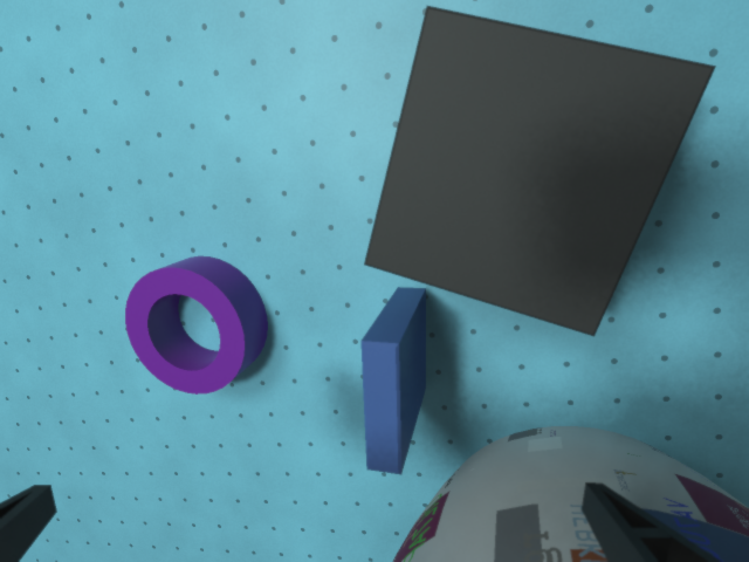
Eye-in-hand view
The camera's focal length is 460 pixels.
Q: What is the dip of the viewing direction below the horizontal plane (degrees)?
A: 68 degrees
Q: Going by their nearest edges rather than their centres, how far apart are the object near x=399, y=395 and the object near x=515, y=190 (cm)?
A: 1.5cm
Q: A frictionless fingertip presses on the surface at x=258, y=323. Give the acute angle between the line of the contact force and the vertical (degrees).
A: 90 degrees
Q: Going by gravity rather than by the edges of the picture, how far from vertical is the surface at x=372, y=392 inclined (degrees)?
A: 90 degrees
